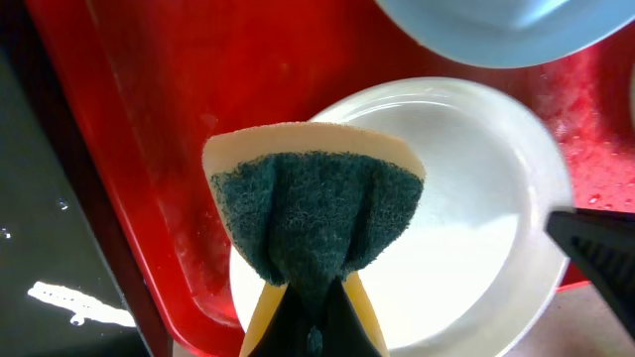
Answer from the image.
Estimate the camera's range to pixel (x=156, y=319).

About 164 millimeters from the camera.

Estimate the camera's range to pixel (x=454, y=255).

About 198 millimeters from the camera.

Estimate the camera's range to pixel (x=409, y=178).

About 75 millimeters from the camera.

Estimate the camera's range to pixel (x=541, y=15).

About 156 millimeters from the camera.

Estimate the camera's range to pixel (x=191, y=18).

About 135 millimeters from the camera.

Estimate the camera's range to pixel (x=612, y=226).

About 151 millimeters from the camera.

